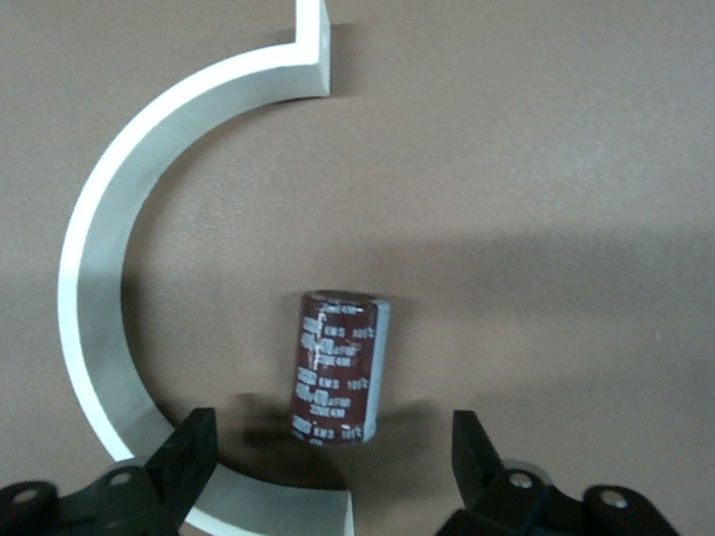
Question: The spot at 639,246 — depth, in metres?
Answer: Approx. 0.156 m.

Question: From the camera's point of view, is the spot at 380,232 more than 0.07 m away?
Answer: Yes.

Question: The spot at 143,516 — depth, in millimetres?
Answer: Approx. 86 mm.

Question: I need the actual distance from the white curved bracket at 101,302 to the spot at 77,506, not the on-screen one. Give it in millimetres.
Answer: Approx. 69 mm.

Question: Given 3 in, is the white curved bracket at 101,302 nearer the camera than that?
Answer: No.

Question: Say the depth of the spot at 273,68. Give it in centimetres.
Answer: Approx. 13.0 cm.

